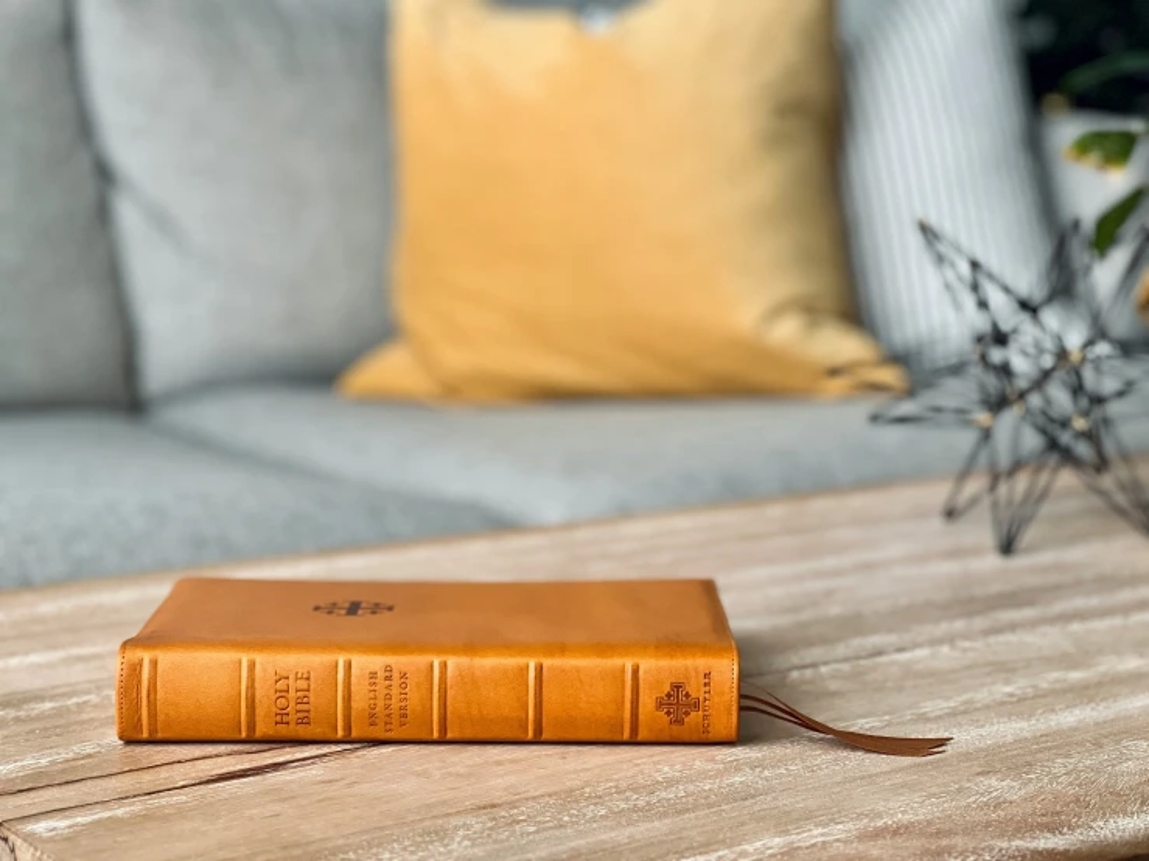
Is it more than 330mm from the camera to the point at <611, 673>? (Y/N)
Y
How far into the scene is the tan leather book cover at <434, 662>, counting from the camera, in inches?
around 28.3in
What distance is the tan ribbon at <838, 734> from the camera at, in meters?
around 0.723m
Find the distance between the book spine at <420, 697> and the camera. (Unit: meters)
around 0.717m
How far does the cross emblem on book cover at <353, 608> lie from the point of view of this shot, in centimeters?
around 77.2cm
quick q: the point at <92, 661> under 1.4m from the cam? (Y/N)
Y
